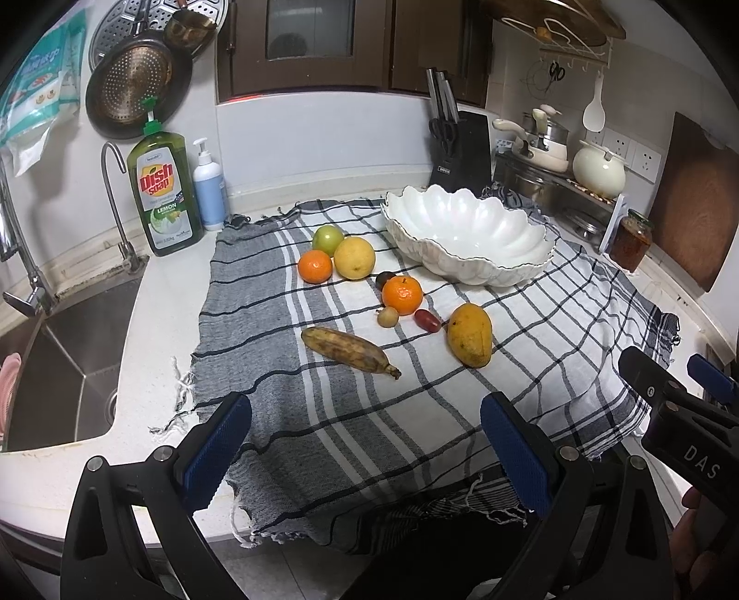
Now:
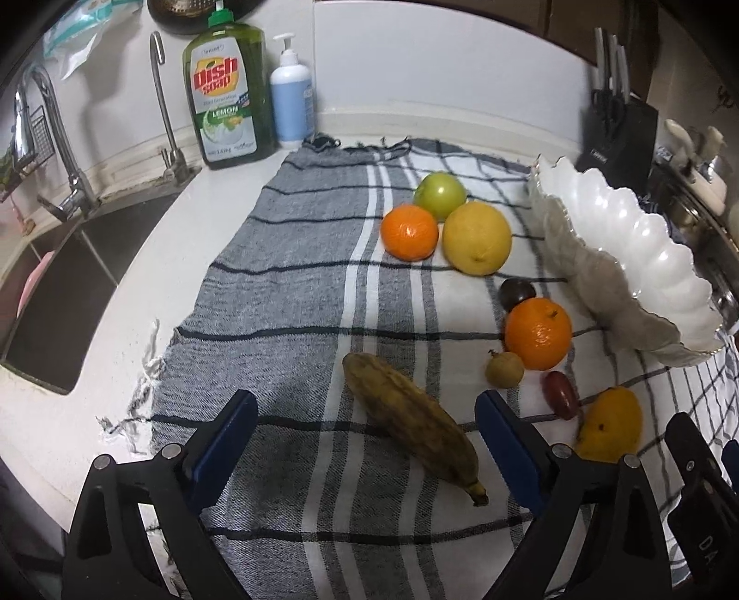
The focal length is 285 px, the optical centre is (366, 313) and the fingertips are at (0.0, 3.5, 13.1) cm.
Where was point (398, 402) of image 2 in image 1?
[334, 337]
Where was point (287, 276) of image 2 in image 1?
[251, 309]
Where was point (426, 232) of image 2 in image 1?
[324, 263]
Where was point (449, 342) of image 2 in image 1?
[353, 315]
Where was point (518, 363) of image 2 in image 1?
[392, 310]
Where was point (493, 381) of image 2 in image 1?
[382, 324]
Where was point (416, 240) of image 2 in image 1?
[320, 269]
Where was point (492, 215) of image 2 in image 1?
[360, 242]
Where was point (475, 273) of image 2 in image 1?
[359, 277]
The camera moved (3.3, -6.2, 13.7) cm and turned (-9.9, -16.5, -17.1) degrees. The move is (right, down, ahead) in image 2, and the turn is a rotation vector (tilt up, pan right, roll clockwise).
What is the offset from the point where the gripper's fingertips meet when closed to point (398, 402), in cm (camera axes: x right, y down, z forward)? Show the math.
Match in image 1: (334, 337)
Lens distortion: small
With the camera's turn undone = (334, 337) rotated by (9.9, 16.5, 17.1) degrees = (417, 290)
Parallax in y = 290 - 402 = -112 px
Pixels from centre = 290 - 313 = -23 px
Depth = (focal length * move down - pixels from centre * move ahead) / parallax = (285 * (-6.2) - (-23) * 13.7) / (-112) = (-1767 - (-315.1)) / (-112) = -1451.9 / (-112) = 13.0 cm
Right of the camera = (x - centre x) * depth / focal length = (398 - 366) * 13.0 / 285 = 1.5 cm
Down from the camera = (y - centre y) * depth / focal length = (402 - 313) * 13.0 / 285 = 4.1 cm
Offset = (right, down, depth) - fingertips = (1.5, 4.1, 13.0) - (0.0, 3.5, 13.1) = (1.5, 0.6, -0.1) cm
If I closed now, would that point be between the fingertips? yes
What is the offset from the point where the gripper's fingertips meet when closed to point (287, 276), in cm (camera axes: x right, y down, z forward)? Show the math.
Match in image 1: (251, 309)
Lens distortion: too large to triangulate
Depth ≈ 20.8 cm
Right of the camera ≈ -6.0 cm
Down from the camera ≈ -2.8 cm
Offset = (right, down, depth) - fingertips = (-6.0, -2.8, 20.8) - (0.0, 3.5, 13.1) = (-6.0, -6.3, 7.7) cm
If I closed now, would that point be between the fingertips? no
